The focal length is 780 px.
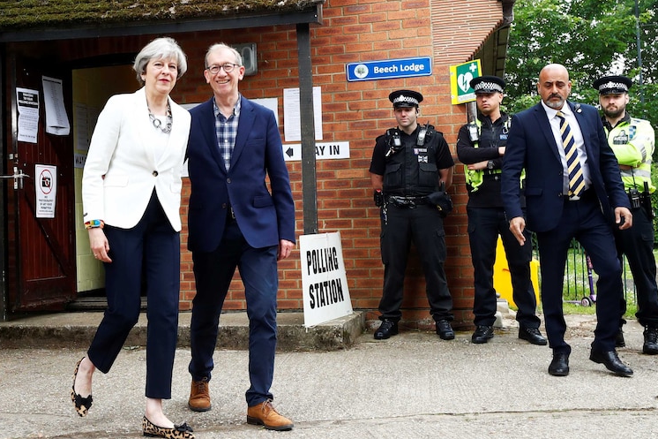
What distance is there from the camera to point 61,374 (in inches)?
242

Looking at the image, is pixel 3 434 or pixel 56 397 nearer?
pixel 3 434

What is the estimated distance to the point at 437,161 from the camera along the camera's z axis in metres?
7.40

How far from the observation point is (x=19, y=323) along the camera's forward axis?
7.70 metres

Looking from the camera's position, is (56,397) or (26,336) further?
(26,336)

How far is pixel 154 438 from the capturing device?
4.14 metres

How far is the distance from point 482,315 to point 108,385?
3383 millimetres

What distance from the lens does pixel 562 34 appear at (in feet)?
102

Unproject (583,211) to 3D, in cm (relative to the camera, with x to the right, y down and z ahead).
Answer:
(182, -6, 558)

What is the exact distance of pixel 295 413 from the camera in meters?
4.64

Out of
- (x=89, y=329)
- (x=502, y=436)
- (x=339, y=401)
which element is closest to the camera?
(x=502, y=436)

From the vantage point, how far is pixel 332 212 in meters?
8.17

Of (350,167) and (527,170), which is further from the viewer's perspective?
(350,167)

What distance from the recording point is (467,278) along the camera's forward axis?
7.85m

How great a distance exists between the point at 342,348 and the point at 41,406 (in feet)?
8.73

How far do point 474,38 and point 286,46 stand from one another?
1.95 m

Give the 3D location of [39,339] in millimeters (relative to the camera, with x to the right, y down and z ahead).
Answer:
(-2766, 1145, 7511)

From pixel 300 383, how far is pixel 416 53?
3888mm

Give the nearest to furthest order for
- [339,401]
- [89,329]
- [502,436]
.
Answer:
[502,436] → [339,401] → [89,329]

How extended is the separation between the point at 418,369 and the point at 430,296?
5.12ft

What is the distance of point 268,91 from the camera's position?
818 centimetres

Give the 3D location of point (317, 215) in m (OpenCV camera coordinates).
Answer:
(-0.11, -0.04, 8.14)

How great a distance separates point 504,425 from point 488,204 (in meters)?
3.27
